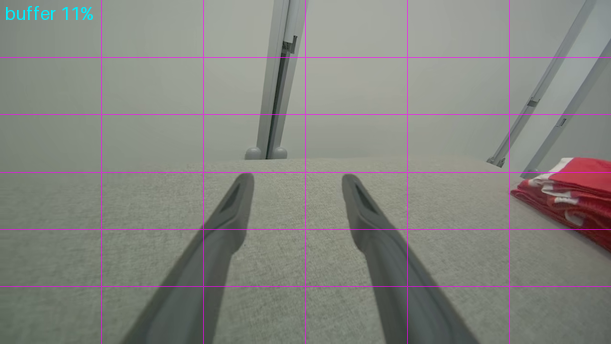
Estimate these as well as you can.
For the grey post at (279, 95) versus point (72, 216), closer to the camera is point (72, 216).
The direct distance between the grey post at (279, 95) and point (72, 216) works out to 455 mm.
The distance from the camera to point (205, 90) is 474 mm.
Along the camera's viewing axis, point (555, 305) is 163 mm out.
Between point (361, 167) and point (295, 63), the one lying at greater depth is point (295, 63).
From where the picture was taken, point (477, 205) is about 280 mm away.
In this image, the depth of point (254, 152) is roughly 578 mm.
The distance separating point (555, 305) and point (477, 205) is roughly 132 mm.
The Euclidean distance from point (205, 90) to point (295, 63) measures 201 mm.
